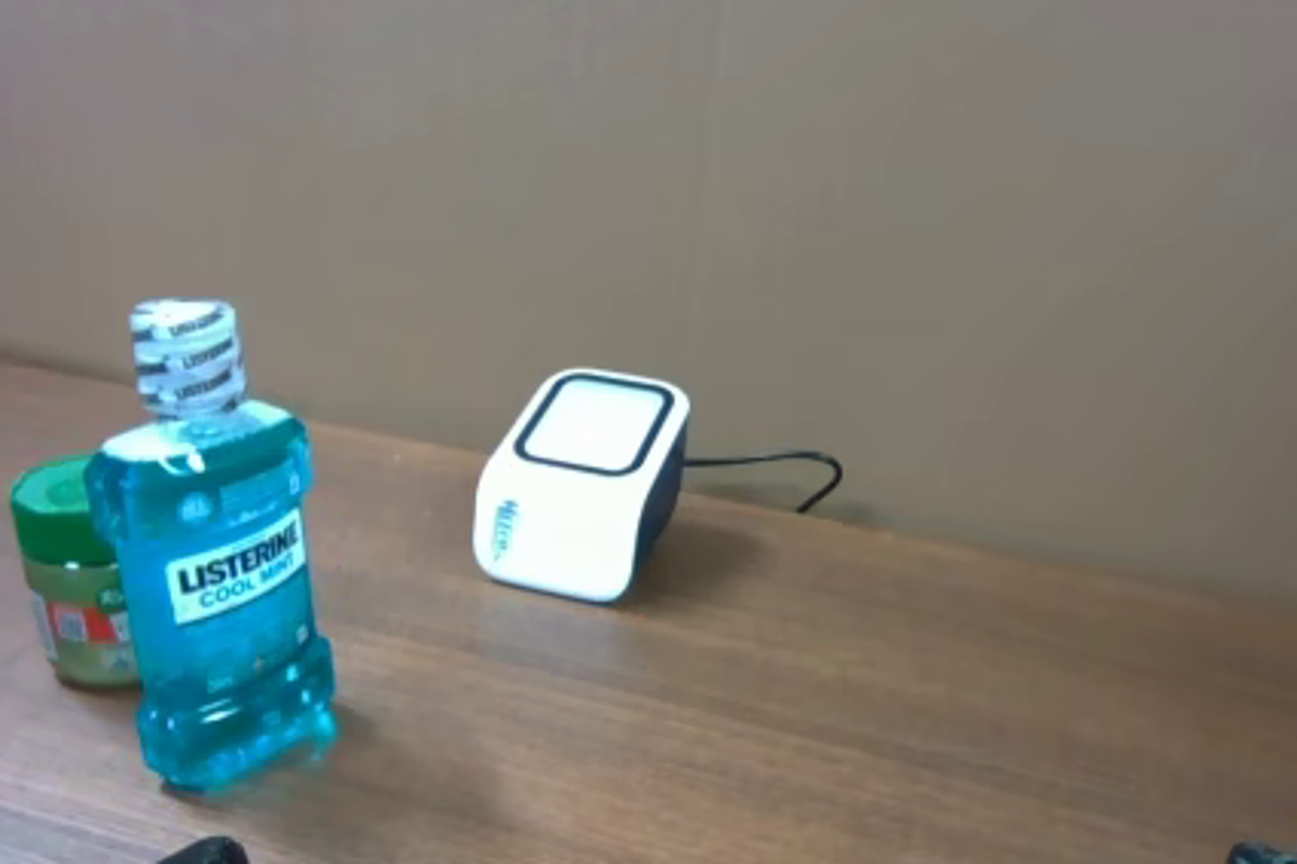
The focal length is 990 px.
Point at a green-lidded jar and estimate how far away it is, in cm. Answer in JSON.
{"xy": [62, 548], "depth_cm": 38.2}
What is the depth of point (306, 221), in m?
0.684
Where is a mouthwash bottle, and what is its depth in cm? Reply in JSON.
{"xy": [199, 480], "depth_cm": 32.4}
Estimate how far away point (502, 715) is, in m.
0.427
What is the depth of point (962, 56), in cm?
54.5
